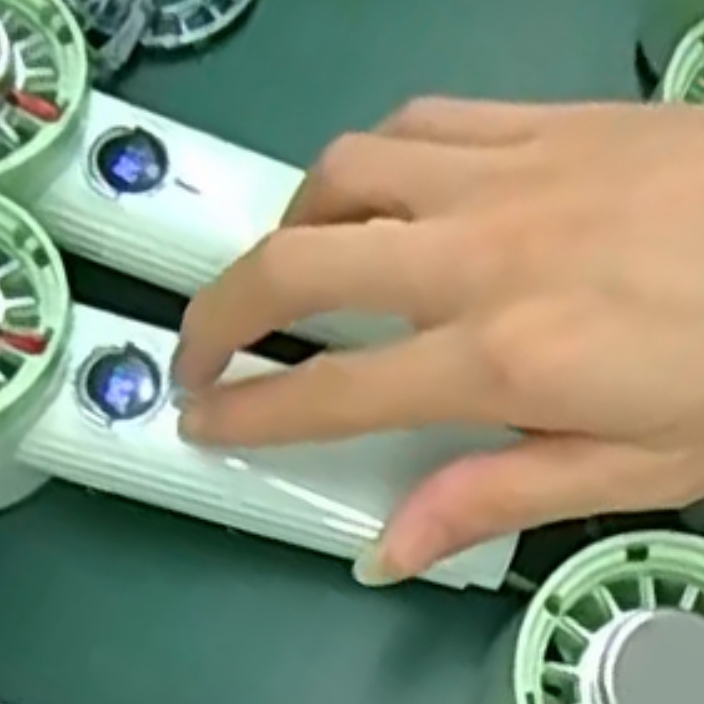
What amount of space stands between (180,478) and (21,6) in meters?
0.124

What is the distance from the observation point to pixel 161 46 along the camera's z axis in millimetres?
448

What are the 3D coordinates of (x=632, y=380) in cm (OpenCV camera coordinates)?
(5.5, 0.6, 29.2)

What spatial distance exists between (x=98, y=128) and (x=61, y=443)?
0.083m

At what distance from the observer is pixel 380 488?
364mm

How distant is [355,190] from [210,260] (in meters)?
0.069

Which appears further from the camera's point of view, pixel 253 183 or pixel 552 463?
pixel 253 183

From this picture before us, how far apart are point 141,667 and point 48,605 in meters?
0.029

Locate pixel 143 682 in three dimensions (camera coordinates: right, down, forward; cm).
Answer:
(-5.2, 8.2, 37.0)

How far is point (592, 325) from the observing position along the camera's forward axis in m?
0.293

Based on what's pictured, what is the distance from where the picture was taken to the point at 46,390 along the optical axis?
14.21 inches

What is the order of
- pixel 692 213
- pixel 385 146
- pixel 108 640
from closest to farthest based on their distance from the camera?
pixel 692 213 < pixel 385 146 < pixel 108 640

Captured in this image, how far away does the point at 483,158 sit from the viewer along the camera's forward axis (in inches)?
12.89

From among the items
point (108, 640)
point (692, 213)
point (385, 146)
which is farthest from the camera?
point (108, 640)

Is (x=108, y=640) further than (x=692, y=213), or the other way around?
(x=108, y=640)

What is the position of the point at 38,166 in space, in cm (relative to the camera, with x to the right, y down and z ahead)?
(-7.7, -4.6, 38.1)

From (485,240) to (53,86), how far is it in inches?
5.14

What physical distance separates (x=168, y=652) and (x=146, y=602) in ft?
0.047

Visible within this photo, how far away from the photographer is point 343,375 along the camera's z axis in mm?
321

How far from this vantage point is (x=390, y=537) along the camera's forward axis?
0.315 m

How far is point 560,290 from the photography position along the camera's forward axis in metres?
0.296

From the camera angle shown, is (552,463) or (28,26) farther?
(28,26)

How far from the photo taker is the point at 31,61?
382 millimetres
